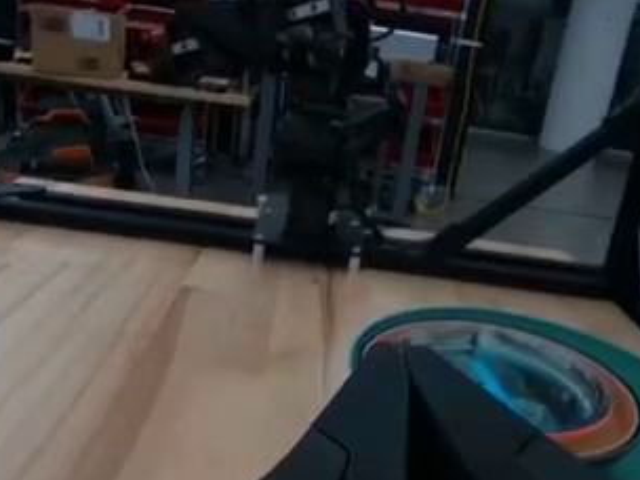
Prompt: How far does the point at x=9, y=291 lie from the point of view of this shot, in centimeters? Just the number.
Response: 59.4

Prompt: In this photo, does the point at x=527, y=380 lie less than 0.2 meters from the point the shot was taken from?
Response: no

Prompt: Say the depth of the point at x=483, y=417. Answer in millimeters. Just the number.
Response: 77

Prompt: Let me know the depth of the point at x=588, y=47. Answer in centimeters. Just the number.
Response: 513.1

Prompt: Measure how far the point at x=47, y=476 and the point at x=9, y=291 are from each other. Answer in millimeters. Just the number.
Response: 264

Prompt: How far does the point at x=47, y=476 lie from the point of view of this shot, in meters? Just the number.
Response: 0.374

